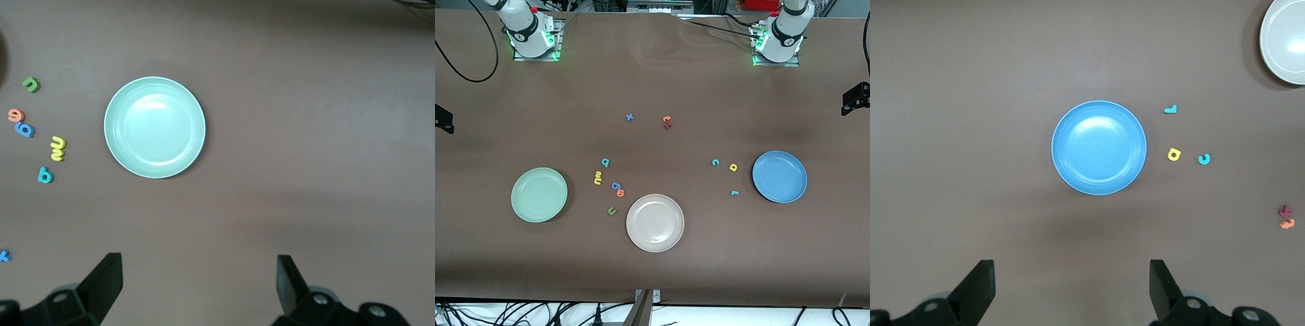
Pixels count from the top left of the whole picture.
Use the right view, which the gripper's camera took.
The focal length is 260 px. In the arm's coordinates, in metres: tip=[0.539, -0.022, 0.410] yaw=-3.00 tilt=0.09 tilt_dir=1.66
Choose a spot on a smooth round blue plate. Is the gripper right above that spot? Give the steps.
Smooth round blue plate: pixel (1099, 148)
Going straight down, the gripper lands at: (1085, 161)
Error right in the image ≈ 0.030 m
Error up in the image ≈ 0.026 m
Image right, in the arm's axes = (cos(yaw), sin(yaw)) = (cos(-3.00), sin(-3.00)) = (-0.990, -0.141)
Image up, in the arm's axes = (-sin(yaw), cos(yaw)) = (0.141, -0.990)
Move = error right × image right + error up × image up = 0.030 × (-0.990, -0.141) + 0.026 × (0.141, -0.990) = (-0.026, -0.030) m
Goal = tip + move = (0.539, -0.022) + (-0.026, -0.030) = (0.513, -0.052) m
Length of the move = √((-0.026)² + (-0.030)²) = 0.040 m
Lined up (within 0.02 m)? 0.040 ≥ 0.02, so no
